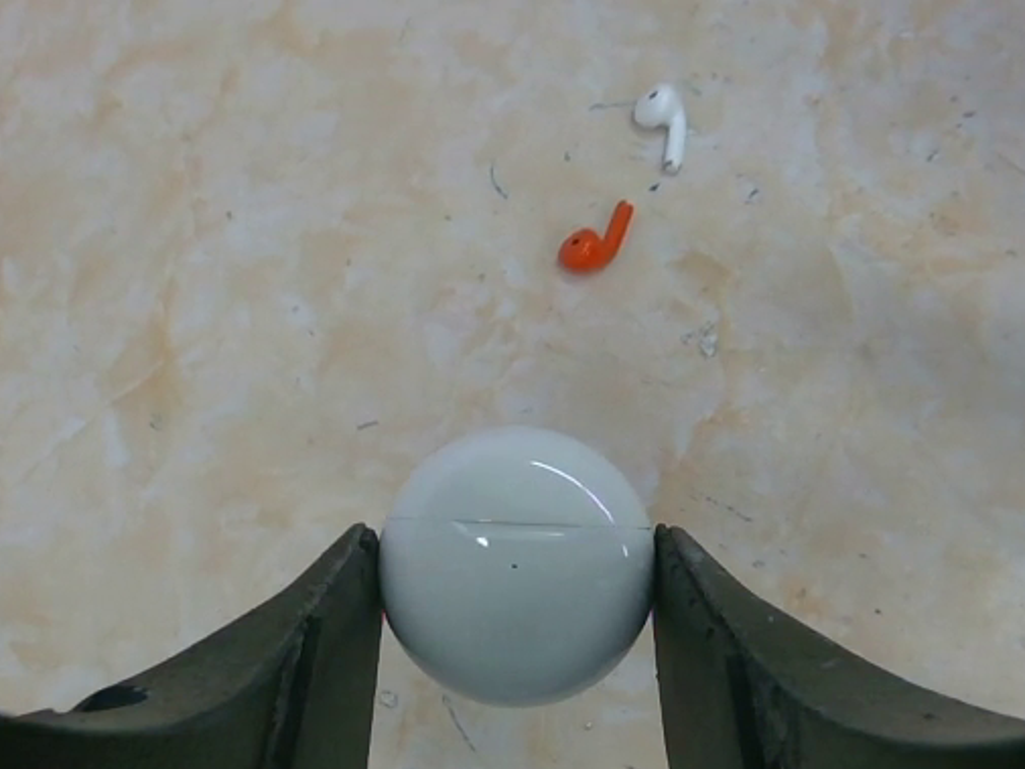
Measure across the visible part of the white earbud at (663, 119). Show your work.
Actual size ≈ 2.5 cm
Opposite edges: (647, 93), (683, 152)
Size in the image = √((683 - 647)² + (152 - 93)²) = 69 px
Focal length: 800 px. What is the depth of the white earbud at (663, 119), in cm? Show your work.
Distance from the camera = focal length · actual size / size in the image = 800 · 2.5 / 69 = 29.0 cm
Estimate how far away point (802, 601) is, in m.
0.236
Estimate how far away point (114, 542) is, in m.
0.282
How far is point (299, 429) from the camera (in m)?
0.281
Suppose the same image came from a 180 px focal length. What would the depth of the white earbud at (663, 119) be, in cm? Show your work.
Distance from the camera = focal length · actual size / size in the image = 180 · 2.5 / 69 = 6.5 cm
